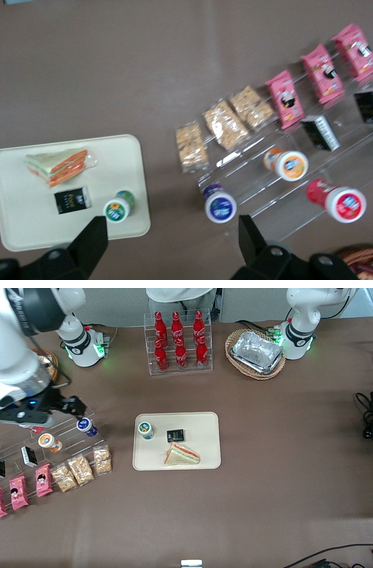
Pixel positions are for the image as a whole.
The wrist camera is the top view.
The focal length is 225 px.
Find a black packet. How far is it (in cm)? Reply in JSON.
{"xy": [72, 200], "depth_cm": 54.7}
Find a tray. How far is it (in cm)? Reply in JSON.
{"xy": [137, 176], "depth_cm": 57.5}
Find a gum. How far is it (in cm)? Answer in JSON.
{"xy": [117, 209], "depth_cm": 48.7}
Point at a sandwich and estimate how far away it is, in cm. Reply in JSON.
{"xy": [58, 164], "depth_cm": 48.8}
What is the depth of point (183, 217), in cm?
58.9
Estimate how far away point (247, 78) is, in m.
0.568
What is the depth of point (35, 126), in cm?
56.1
